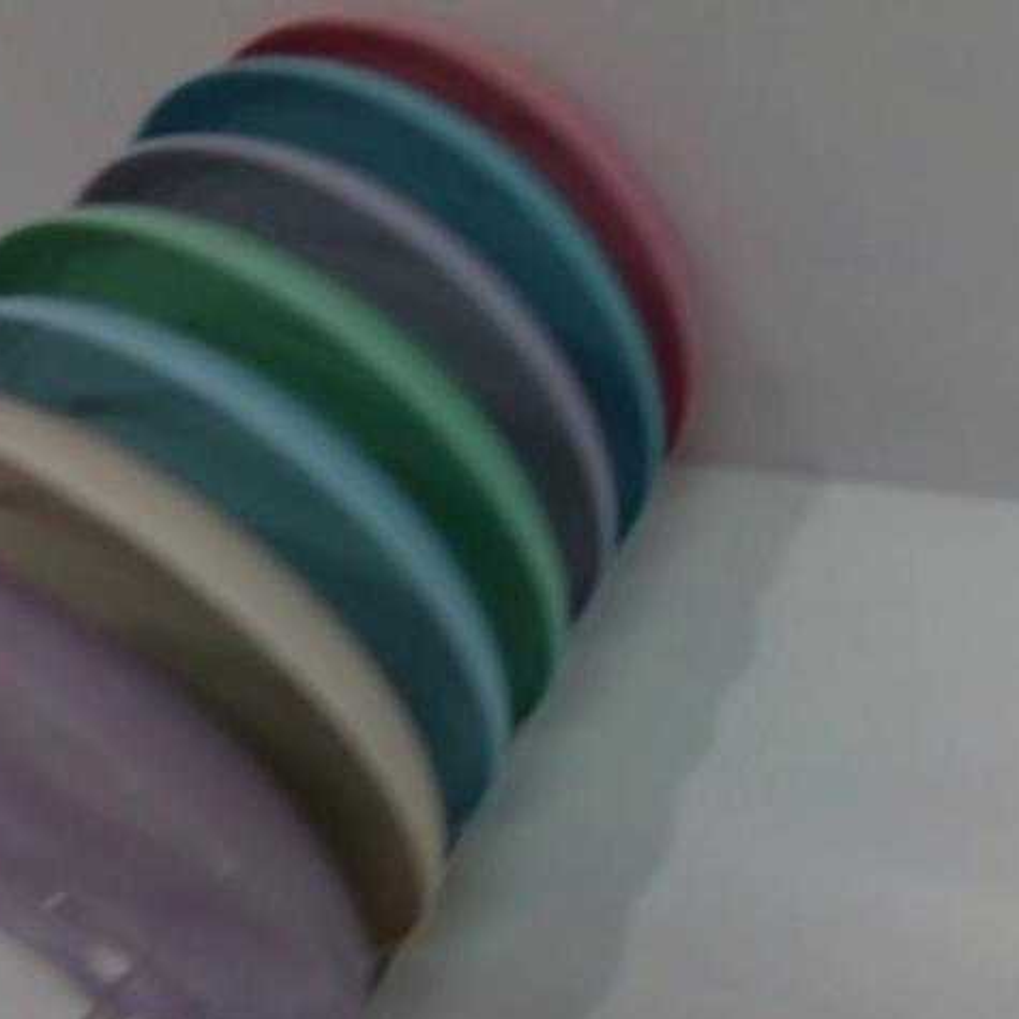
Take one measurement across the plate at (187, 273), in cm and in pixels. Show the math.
Physical size ≈ 14.5 cm
Opposite edges: (64, 215), (565, 605)
Size in the image = sqrt((565 - 64)^2 + (605 - 215)^2) = 635 px
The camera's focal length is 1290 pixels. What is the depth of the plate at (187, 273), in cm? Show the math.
Distance = focal length * physical size / size in the image = 1290 * 14.5 / 635 = 29.5 cm
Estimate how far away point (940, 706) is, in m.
0.375
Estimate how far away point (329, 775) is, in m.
0.285
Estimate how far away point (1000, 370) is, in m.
0.390
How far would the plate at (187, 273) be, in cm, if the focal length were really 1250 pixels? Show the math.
Distance = focal length * physical size / size in the image = 1250 * 14.5 / 635 = 28.5 cm
